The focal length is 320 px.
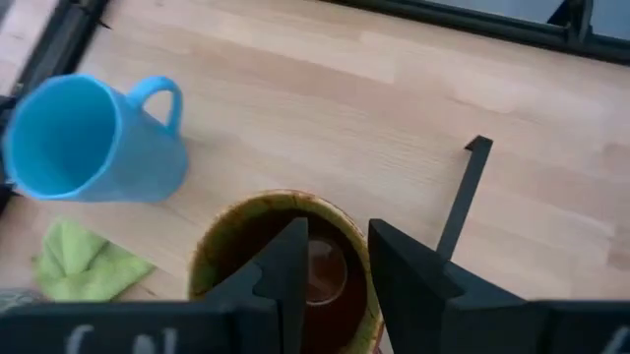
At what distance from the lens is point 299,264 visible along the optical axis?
76mm

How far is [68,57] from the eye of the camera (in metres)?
0.51

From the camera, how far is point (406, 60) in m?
0.43

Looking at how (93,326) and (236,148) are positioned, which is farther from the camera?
(236,148)

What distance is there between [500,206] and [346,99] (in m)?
0.23

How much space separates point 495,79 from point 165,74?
0.39 m

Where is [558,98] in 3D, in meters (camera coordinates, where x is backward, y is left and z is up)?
(-0.393, -0.302, 0.095)

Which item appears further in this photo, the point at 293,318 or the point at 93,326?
the point at 293,318

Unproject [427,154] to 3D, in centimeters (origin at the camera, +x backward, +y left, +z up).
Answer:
(-26.5, -9.4, 1.7)

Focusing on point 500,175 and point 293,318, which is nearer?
point 293,318

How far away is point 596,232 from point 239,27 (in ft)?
1.77

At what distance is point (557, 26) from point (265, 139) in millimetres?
394

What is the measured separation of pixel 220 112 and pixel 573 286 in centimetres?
42.3

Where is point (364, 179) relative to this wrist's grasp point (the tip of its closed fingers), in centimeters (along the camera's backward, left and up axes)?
(-16.1, -3.1, 1.5)

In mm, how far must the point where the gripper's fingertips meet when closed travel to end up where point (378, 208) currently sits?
160

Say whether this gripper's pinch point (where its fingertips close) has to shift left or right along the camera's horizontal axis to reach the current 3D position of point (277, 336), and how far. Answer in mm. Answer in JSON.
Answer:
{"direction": "left", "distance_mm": 17}

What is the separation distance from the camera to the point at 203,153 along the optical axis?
298 mm

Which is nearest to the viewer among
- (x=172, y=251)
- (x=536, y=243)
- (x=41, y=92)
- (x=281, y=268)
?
(x=281, y=268)

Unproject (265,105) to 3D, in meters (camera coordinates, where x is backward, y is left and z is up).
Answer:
(-0.298, 0.046, 0.065)

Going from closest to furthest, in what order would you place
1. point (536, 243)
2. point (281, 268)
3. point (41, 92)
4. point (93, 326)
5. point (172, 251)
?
point (93, 326) < point (281, 268) < point (41, 92) < point (172, 251) < point (536, 243)

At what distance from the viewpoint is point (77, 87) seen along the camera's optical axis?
0.748 ft

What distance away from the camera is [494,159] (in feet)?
1.29

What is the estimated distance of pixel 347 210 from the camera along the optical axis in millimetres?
268

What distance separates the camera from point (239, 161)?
0.29 m

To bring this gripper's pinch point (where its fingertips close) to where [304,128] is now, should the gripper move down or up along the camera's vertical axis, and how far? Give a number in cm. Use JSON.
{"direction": "up", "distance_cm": 6.1}

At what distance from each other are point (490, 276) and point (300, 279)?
36.8 cm

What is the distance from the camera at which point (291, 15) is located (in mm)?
477
